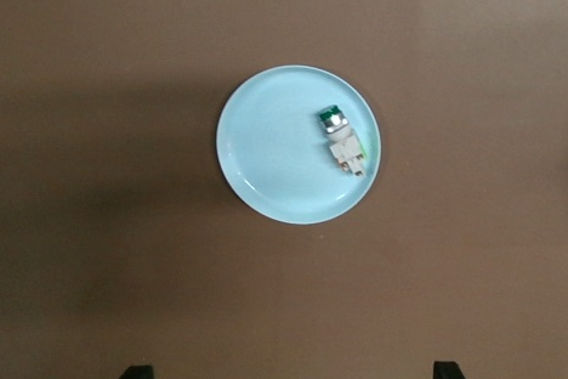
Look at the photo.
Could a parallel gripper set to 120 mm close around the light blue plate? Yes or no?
no
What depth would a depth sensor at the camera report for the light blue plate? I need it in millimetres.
548 mm
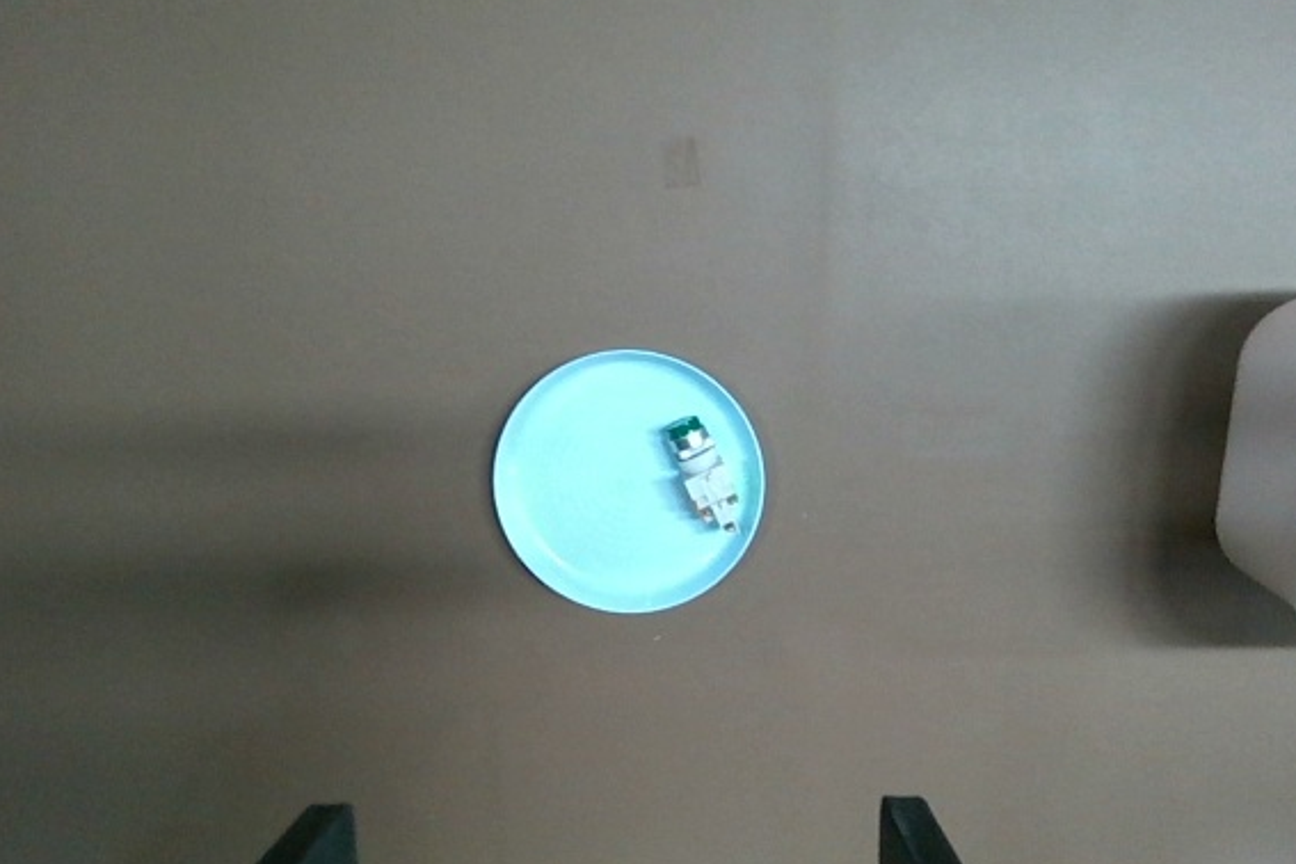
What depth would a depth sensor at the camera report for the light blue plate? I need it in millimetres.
621 mm
